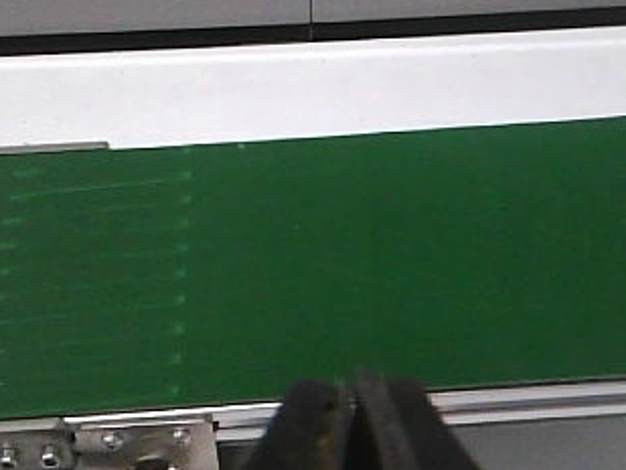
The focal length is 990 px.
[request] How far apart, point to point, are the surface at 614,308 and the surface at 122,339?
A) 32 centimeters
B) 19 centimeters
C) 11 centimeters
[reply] B
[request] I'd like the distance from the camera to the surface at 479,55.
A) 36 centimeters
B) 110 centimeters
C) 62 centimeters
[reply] C
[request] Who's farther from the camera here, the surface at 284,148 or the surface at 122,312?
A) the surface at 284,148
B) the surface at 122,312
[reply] A
